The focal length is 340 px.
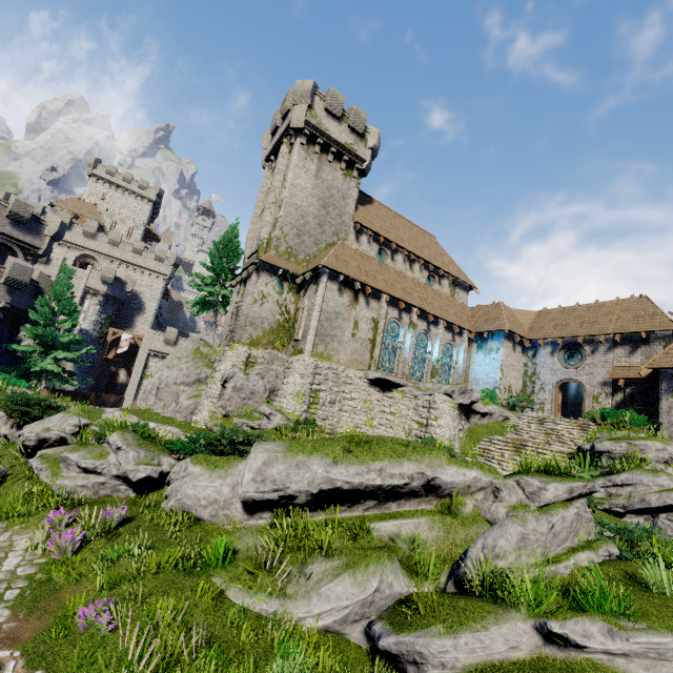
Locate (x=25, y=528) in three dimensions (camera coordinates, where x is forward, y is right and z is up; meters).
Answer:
(8.45, -7.80, -4.82)

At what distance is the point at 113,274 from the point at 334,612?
4901 cm

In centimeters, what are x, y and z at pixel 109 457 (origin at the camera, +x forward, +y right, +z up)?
(1040, -700, -375)

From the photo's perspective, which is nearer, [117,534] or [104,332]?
[117,534]

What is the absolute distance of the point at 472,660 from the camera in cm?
503

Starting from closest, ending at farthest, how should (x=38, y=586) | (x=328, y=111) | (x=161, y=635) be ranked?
(x=161, y=635), (x=38, y=586), (x=328, y=111)

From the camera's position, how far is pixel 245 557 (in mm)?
8023

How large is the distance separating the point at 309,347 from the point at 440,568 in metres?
14.0

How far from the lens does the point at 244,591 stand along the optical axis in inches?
279

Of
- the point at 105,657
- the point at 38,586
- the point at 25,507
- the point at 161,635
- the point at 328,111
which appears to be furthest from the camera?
the point at 328,111

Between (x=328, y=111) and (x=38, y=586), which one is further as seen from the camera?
(x=328, y=111)

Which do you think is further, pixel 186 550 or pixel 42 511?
pixel 42 511

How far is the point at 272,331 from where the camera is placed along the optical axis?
2228 centimetres

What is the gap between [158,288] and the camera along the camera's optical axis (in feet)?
168

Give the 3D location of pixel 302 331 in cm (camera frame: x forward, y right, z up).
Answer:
(2141, -217, 30)

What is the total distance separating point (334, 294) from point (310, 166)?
10.7 m

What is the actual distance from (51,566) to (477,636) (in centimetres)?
860

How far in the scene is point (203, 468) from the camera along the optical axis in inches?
405

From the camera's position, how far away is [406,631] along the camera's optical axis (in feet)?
18.1

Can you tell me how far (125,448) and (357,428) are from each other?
12578 mm

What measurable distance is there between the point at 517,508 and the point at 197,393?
59.4ft

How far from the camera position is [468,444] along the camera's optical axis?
1938 cm

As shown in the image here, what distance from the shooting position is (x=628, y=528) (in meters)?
8.34
